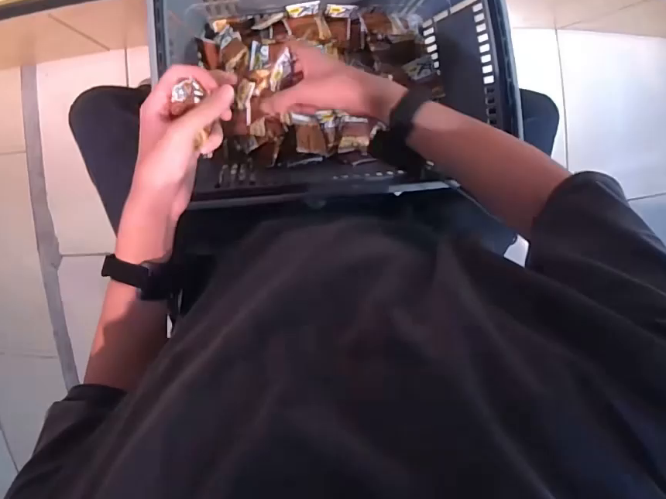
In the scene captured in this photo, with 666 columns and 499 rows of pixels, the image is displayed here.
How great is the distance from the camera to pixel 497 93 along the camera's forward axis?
2.045ft

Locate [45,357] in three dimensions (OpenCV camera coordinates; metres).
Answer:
(-0.782, 0.337, 1.140)

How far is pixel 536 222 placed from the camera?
15.65 inches

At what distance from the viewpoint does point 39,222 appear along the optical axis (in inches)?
41.90

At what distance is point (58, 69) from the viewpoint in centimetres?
97.6

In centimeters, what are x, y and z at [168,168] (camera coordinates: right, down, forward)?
(-14.4, -7.0, 39.6)

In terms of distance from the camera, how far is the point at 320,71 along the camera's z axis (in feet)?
1.684

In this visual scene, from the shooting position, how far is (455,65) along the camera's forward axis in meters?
0.718

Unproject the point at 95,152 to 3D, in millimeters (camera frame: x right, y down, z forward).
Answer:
(-326, -129, 588)

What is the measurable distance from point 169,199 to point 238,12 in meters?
0.433

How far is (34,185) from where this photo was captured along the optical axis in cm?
104.9

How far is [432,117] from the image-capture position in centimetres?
46.0

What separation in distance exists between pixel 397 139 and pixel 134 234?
288 mm

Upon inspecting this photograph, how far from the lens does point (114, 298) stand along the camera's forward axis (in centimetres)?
41.1
